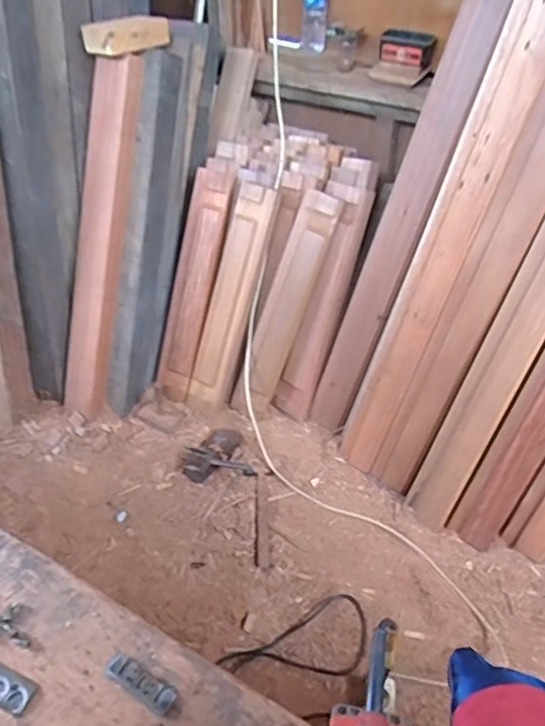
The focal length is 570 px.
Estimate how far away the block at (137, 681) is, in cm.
62.1
